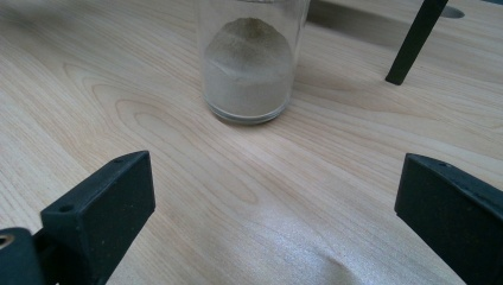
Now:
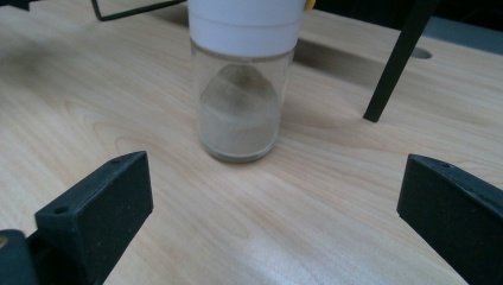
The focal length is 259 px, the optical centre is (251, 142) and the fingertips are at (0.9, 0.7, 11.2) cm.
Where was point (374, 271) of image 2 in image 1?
[397, 241]
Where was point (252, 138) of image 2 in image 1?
[262, 96]
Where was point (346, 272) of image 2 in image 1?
[366, 242]
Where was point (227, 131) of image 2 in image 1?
[234, 88]
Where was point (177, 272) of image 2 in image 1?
[180, 238]
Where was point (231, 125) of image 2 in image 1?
[239, 81]
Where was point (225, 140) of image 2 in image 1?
[233, 99]
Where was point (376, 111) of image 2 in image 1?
[400, 73]
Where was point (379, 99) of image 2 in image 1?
[403, 61]
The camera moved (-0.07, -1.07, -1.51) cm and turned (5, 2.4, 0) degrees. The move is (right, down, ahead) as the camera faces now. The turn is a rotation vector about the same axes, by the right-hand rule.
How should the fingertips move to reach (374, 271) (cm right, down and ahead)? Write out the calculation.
Match in image 1: (397, 241)
Lens distortion: small
Without the rotation = (397, 241) rotated by (-5, -2.4, 0) degrees = (388, 265)
Shift in x = 388 - 374 = 14 px
Pixels from centre = 388 - 251 = 137 px
Depth = (focal length × move right - pixels from centre × move ahead) / shift = (259 × (-0.07) - 137 × (-1.51)) / 14 = (-18.13 - (-206.87)) / 14 = 188.74 / 14 = 13.5 cm
Right of the camera = (x - centre x) × depth / focal length = (374 - 251) × 13.5 / 259 = 6.4 cm
Down from the camera = (y - centre y) × depth / focal length = (271 - 142) × 13.5 / 259 = 6.7 cm
Offset = (right, down, depth) - fingertips = (6.4, 6.7, 13.5) - (0.9, 0.7, 11.2) = (5.5, 6.0, 2.3) cm
Between the fingers? no
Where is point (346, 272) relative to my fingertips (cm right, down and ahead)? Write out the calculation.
Match in image 1: (366, 242)
Lens distortion: small
Without the rotation = (366, 242) rotated by (-5, -2.4, 0) degrees = (357, 267)
Shift in x = 357 - 346 = 11 px
Pixels from centre = 357 - 251 = 106 px
Depth = (focal length × move right - pixels from centre × move ahead) / shift = (259 × (-0.07) - 106 × (-1.51)) / 11 = (-18.13 - (-160.06)) / 11 = 141.93 / 11 = 12.9 cm
Right of the camera = (x - centre x) × depth / focal length = (346 - 251) × 12.9 / 259 = 4.7 cm
Down from the camera = (y - centre y) × depth / focal length = (272 - 142) × 12.9 / 259 = 6.5 cm
Offset = (right, down, depth) - fingertips = (4.7, 6.5, 12.9) - (0.9, 0.7, 11.2) = (3.8, 5.8, 1.7) cm
Between the fingers? no
